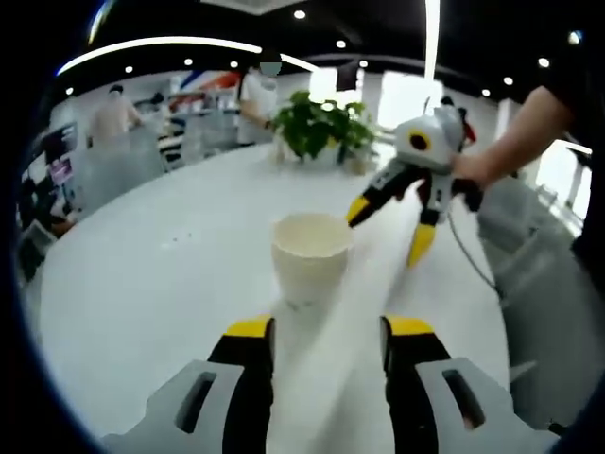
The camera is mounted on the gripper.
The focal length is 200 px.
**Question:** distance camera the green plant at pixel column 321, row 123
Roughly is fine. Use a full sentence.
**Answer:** In this image, the depth of the green plant at pixel column 321, row 123 is roughly 0.59 meters.

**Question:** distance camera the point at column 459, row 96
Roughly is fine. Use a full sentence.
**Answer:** In this image, the depth of the point at column 459, row 96 is roughly 3.24 meters.

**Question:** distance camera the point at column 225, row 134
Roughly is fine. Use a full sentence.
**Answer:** In this image, the depth of the point at column 225, row 134 is roughly 2.04 meters.

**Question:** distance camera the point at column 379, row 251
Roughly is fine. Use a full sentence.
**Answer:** In this image, the depth of the point at column 379, row 251 is roughly 0.35 meters.

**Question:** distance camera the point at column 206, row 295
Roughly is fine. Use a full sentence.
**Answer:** In this image, the depth of the point at column 206, row 295 is roughly 0.23 meters.

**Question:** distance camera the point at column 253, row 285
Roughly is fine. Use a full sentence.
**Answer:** In this image, the depth of the point at column 253, row 285 is roughly 0.26 meters.

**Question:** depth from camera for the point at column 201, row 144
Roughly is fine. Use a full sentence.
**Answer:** The point at column 201, row 144 is at a depth of 1.72 meters.

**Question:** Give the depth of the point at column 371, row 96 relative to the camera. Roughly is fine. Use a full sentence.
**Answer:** The depth of the point at column 371, row 96 is 4.24 meters.

